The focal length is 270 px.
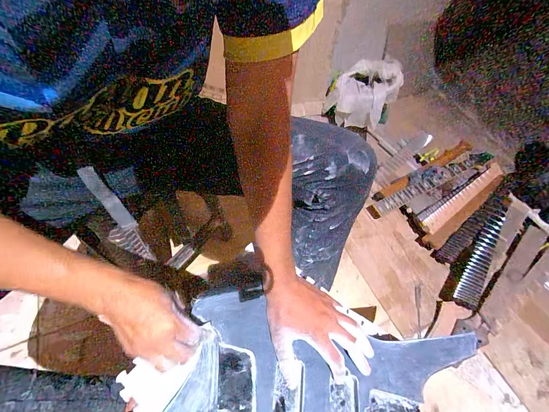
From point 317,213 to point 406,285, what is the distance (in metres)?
0.65

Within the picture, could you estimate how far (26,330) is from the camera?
2.491 ft

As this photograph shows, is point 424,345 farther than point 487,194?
No

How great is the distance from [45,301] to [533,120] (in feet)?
6.08

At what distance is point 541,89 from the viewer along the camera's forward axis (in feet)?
3.31

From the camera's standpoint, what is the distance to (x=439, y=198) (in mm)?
1031

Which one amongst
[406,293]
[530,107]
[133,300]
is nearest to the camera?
[133,300]

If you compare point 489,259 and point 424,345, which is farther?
point 489,259

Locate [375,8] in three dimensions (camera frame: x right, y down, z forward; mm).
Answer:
(441, -865, 1169)

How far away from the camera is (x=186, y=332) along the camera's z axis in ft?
1.12

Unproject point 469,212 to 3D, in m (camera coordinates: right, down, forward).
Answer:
(0.768, 0.026, 1.047)

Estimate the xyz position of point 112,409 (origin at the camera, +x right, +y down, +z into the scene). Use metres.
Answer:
(-0.274, 0.346, 0.452)

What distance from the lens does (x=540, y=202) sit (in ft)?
3.52

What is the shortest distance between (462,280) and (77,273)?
1.06m

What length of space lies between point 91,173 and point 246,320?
30.9cm

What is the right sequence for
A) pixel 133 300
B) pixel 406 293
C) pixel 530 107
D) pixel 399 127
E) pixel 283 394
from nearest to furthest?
pixel 133 300
pixel 283 394
pixel 406 293
pixel 530 107
pixel 399 127

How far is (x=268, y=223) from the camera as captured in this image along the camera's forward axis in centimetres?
35.8

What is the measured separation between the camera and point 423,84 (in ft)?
4.68

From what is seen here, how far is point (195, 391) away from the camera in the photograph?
1.166 feet

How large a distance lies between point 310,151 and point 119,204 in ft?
1.03

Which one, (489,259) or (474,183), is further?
(474,183)

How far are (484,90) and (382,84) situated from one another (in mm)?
493

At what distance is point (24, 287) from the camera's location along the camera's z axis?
0.938 ft
